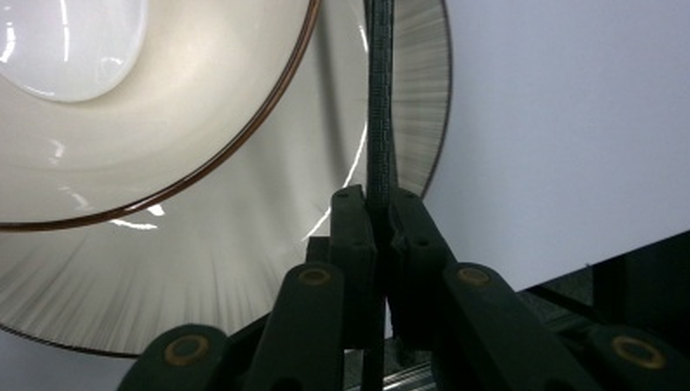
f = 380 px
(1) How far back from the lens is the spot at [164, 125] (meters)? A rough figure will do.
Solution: 0.12 m.
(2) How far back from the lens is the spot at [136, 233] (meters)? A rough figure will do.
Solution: 0.14 m.
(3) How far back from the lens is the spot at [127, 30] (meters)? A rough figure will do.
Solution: 0.10 m.
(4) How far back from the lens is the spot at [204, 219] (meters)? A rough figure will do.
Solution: 0.14 m.
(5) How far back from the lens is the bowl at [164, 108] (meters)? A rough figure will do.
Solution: 0.12 m.
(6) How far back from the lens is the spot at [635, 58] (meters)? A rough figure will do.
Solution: 0.18 m.
